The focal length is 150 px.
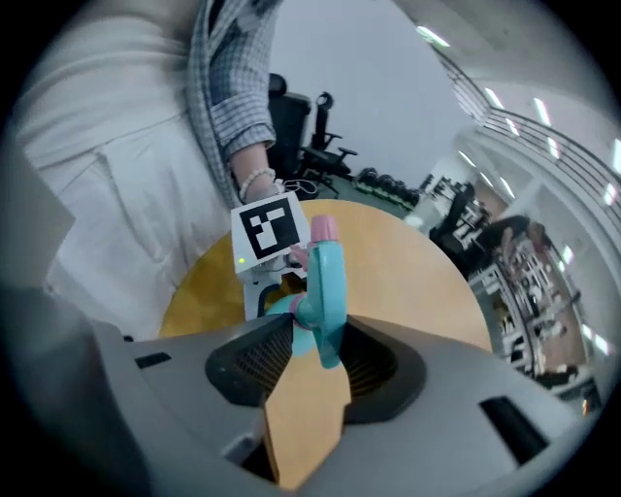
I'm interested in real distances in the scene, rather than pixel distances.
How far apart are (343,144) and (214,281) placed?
2.639 metres

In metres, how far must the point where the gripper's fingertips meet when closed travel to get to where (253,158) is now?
0.235

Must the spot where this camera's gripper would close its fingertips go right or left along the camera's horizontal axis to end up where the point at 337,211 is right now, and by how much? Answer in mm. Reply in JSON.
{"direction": "right", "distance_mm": 88}

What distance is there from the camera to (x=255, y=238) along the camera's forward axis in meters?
0.149

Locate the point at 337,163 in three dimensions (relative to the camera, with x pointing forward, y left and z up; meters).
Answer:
(1.765, -0.299, 1.079)

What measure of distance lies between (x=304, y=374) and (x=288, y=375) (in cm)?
2.5

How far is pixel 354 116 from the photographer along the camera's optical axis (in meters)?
1.764

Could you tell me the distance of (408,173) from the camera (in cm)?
240.5

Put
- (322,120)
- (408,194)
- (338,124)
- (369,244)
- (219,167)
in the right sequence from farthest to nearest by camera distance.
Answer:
(408,194), (338,124), (322,120), (369,244), (219,167)

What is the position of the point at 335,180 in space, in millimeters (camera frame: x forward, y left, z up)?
(2563, -386, 1215)

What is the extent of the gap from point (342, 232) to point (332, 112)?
91.86 inches

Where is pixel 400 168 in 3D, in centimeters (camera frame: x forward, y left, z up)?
(235.2, -162.3, 146.3)

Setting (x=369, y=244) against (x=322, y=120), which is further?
(x=322, y=120)

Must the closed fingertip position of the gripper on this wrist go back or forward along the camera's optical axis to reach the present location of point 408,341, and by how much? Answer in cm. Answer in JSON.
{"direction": "back", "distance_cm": 4.7}

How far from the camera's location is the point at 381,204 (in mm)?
2502

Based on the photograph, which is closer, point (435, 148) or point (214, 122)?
point (214, 122)

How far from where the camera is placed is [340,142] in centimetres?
208.5

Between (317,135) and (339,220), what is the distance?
5.568 ft

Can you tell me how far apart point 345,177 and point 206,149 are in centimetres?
282.5

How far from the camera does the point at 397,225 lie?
57.0 centimetres

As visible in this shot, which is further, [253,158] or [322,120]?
[322,120]

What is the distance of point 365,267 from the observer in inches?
15.01

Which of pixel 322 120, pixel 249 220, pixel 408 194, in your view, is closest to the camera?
pixel 249 220

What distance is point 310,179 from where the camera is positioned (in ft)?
6.881

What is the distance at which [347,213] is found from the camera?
0.519 meters

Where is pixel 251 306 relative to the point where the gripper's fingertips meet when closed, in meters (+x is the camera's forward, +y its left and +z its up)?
(0.082, 0.081, -0.033)

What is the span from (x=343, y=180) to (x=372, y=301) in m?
2.749
